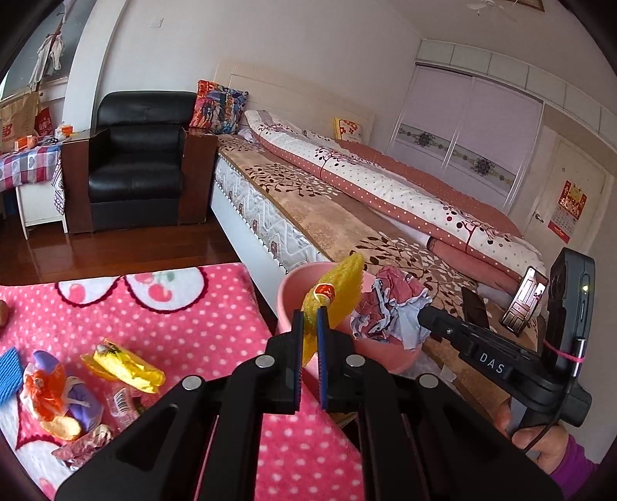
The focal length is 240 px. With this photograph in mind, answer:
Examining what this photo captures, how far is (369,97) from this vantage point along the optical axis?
2.152 m

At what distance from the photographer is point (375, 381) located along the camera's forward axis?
2.70 inches

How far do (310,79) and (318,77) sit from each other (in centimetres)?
8.9

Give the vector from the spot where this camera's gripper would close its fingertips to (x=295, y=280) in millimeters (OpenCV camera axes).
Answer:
(-21, 5, 225)

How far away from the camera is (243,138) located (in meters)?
1.431

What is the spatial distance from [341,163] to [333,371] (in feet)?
2.870

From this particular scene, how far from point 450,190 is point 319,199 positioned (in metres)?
1.162

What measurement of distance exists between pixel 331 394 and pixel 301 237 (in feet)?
1.951

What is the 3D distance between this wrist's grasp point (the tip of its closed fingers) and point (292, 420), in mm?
145

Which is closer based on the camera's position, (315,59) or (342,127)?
(315,59)

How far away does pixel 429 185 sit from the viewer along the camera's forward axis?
1286mm

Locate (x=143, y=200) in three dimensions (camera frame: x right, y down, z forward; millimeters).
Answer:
(-877, -283, 1011)

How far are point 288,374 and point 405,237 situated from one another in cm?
65.3

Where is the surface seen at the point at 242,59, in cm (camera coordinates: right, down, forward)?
(-51.4, -148.8, 130.6)

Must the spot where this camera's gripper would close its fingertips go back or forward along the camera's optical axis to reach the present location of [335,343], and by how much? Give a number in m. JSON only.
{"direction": "back", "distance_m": 0.037}

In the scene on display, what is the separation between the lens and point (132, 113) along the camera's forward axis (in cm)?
103.1

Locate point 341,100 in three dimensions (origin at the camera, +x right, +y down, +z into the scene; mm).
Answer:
(312, -1519, 1988)

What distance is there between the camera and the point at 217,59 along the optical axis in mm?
1245

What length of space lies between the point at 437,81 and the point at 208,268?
3.261 metres

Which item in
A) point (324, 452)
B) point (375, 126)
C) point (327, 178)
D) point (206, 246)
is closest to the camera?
point (324, 452)

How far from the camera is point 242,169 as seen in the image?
906 mm

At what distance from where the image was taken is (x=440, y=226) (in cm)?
56.7

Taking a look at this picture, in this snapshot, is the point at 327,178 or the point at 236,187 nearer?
the point at 327,178

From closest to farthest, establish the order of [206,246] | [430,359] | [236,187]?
[430,359], [236,187], [206,246]

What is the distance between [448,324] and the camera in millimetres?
167

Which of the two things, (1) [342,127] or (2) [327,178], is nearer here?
(2) [327,178]

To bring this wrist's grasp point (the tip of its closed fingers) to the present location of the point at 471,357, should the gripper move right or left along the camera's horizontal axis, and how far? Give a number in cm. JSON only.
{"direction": "right", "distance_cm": 10.0}
